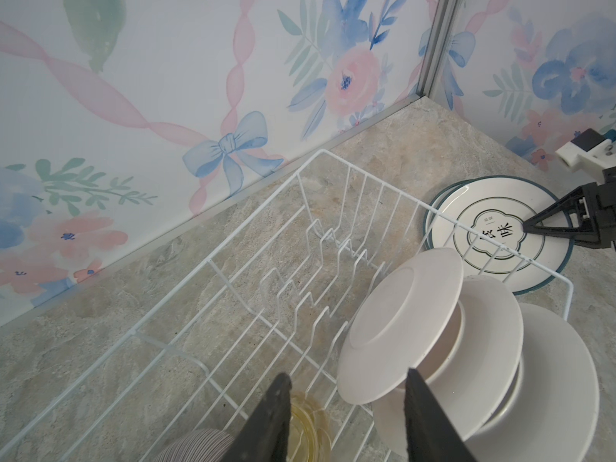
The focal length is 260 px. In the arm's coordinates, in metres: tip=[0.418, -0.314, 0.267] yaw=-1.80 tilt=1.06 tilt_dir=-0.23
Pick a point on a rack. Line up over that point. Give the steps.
Rack: at (265, 303)
Spot straight below the gripper: (339, 413)
Error right in the picture ≈ -0.103 m
Error up in the picture ≈ 0.122 m
Picture right, in the arm's axes = (cos(yaw), sin(yaw)) = (cos(-1.80), sin(-1.80)) = (-0.227, -0.974)
Picture up, in the arm's axes = (-sin(yaw), cos(yaw)) = (0.974, -0.227)
Move = error right × picture right + error up × picture up = -0.103 × (-0.227, -0.974) + 0.122 × (0.974, -0.227) = (0.142, 0.073) m
Goal = tip + move = (0.418, -0.314) + (0.142, 0.073) = (0.560, -0.241) m
Length of the move = √(0.142² + 0.073²) = 0.160 m
Lined up to begin with (within 0.02 m)? 0.160 ≥ 0.02, so no
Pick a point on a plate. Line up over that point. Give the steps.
Plate: at (545, 429)
Spot straight below the gripper: (339, 413)
Error right in the picture ≈ 0.139 m
Error up in the picture ≈ -0.013 m
Picture right, in the arm's axes = (cos(yaw), sin(yaw)) = (cos(-1.80), sin(-1.80)) = (-0.227, -0.974)
Picture up, in the arm's axes = (-sin(yaw), cos(yaw)) = (0.974, -0.227)
Move = error right × picture right + error up × picture up = 0.139 × (-0.227, -0.974) + (-0.013) × (0.974, -0.227) = (-0.044, -0.132) m
Goal = tip + move = (0.418, -0.314) + (-0.044, -0.132) = (0.374, -0.446) m
Length of the move = √((-0.044)² + (-0.132)²) = 0.139 m
Lined up to begin with (within 0.02 m)? 0.139 ≥ 0.02, so no
